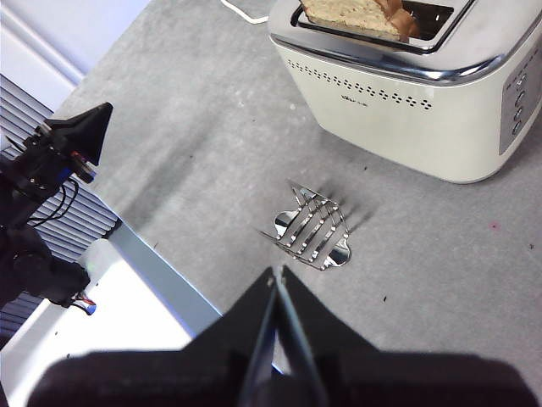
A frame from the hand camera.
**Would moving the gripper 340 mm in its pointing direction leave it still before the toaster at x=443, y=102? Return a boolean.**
false

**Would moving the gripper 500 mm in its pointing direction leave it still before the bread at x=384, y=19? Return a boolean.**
false

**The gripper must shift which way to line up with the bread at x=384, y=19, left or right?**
right

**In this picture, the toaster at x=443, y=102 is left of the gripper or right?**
right

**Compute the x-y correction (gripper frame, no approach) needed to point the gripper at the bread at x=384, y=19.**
86 mm to the right, then 98 mm up

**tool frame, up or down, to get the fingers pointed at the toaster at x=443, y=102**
up

